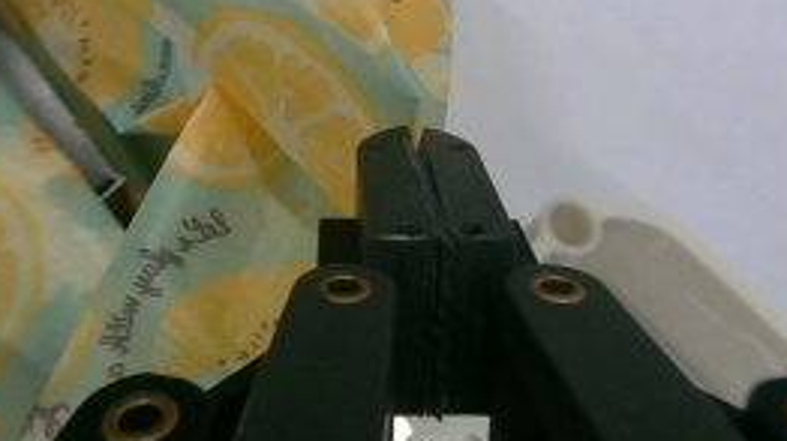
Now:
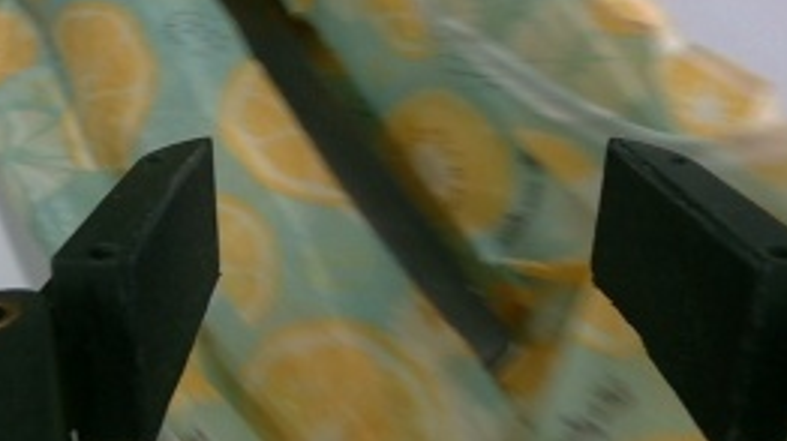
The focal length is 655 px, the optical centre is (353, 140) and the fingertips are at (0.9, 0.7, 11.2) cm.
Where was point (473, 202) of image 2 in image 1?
[104, 72]
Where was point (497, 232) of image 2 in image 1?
[131, 100]
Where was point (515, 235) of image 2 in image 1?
[149, 100]
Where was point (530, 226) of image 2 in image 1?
[162, 89]
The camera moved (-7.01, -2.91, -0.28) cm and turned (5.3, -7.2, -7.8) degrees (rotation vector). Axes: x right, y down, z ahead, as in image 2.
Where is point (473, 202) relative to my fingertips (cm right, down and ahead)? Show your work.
Match in image 1: (104, 72)
Lens distortion: small
Without the rotation = (104, 72) rotated by (-5.3, 7.2, 7.8) degrees = (202, 108)
Shift in x = 202 - 473 = -271 px
Pixels from centre = 202 - 353 = -151 px
Depth = (focal length · move right - pixels from centre · move ahead) / shift = (655 · (-7.01) - (-151) · (-0.28)) / (-271) = (-4591.55 - 42.28) / (-271) = -4633.83 / (-271) = 17.1 cm
Right of the camera = (x - centre x) · depth / focal length = (473 - 353) · 17.1 / 655 = 3.1 cm
Down from the camera = (y - centre y) · depth / focal length = (202 - 140) · 17.1 / 655 = 1.6 cm
From the fingertips = (right, down, depth) - fingertips = (3.1, 1.6, 17.1) - (0.9, 0.7, 11.2) = (2.2, 0.9, 5.9) cm
Between the fingers? no
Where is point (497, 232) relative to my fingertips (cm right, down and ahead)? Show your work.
Match in image 1: (131, 100)
Lens distortion: small
Without the rotation = (131, 100) rotated by (-5.3, 7.2, 7.8) degrees = (223, 138)
Shift in x = 223 - 497 = -274 px
Pixels from centre = 223 - 353 = -130 px
Depth = (focal length · move right - pixels from centre · move ahead) / shift = (655 · (-7.01) - (-130) · (-0.28)) / (-274) = (-4591.55 - 36.4) / (-274) = -4627.95 / (-274) = 16.9 cm
Right of the camera = (x - centre x) · depth / focal length = (497 - 353) · 16.9 / 655 = 3.7 cm
Down from the camera = (y - centre y) · depth / focal length = (232 - 140) · 16.9 / 655 = 2.4 cm
From the fingertips = (right, down, depth) - fingertips = (3.7, 2.4, 16.9) - (0.9, 0.7, 11.2) = (2.8, 1.7, 5.7) cm
Between the fingers? no
